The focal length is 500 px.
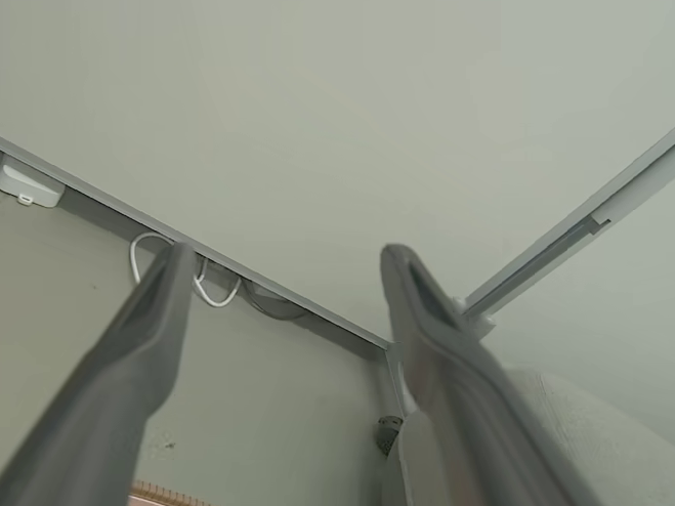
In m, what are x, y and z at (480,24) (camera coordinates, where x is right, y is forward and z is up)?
(0.184, 0.633, 0.294)

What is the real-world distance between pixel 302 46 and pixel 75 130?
1.123 ft

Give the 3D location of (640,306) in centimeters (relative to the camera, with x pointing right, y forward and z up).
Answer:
(56.5, 96.8, -9.9)

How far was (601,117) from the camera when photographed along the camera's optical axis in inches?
28.72

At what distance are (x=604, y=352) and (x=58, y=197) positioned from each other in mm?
1057

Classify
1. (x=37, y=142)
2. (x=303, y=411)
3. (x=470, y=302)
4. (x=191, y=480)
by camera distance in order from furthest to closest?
(x=470, y=302) → (x=303, y=411) → (x=37, y=142) → (x=191, y=480)

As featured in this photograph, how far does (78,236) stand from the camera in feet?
2.477

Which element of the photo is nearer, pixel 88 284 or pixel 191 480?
pixel 191 480

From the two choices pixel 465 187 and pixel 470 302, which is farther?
pixel 470 302

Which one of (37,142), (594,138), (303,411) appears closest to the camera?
(37,142)

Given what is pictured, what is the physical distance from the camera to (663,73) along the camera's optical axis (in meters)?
0.694

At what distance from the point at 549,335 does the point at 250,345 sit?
0.580 m

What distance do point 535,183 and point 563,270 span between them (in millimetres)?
204

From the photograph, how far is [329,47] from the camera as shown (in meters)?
0.634

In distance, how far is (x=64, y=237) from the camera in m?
0.734

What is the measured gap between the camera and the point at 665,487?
595 mm

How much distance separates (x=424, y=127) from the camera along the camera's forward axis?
716 millimetres

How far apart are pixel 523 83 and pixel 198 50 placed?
441mm

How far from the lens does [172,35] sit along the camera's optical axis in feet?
1.992

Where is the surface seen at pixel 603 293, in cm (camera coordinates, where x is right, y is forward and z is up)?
(48.3, 94.2, -7.2)

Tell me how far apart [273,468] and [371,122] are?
0.509 m

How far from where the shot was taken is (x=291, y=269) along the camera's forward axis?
86.2 centimetres

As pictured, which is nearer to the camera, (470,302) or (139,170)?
(139,170)
